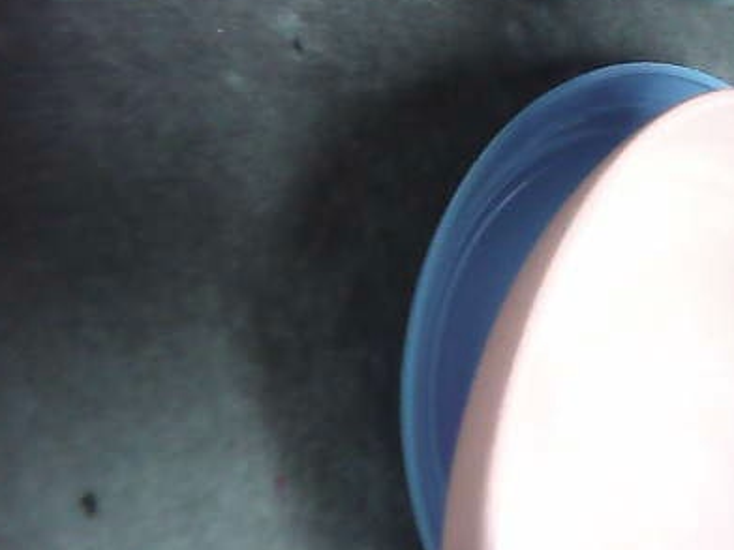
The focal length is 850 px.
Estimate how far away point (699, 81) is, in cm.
25.7
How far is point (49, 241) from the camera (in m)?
0.185
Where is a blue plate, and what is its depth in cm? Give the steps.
Location: (504, 226)
Endpoints: (404, 449), (636, 62)
Apparent size = √((636 − 404)² + (449 − 62)²) = 451 px
True size ≈ 12.5 cm
Depth = focal length × true size / apparent size = 850 × 12.5 / 451 = 23.6 cm
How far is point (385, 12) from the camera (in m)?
0.233
